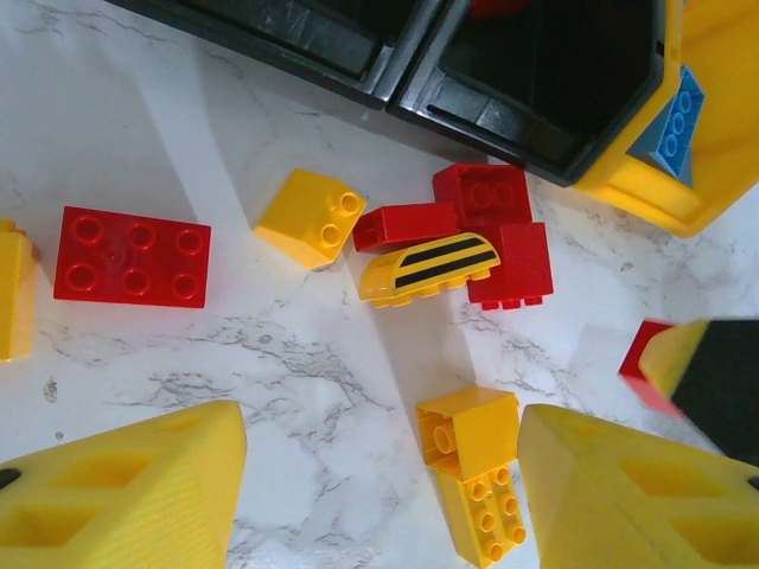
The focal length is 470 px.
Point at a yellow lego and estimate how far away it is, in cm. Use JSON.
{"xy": [310, 219], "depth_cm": 18.6}
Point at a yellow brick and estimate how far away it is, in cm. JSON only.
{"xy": [21, 287], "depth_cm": 14.2}
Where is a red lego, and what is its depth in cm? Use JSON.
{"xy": [116, 257], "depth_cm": 15.8}
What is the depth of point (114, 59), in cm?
18.2
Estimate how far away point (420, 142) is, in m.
0.249
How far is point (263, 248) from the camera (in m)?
0.205
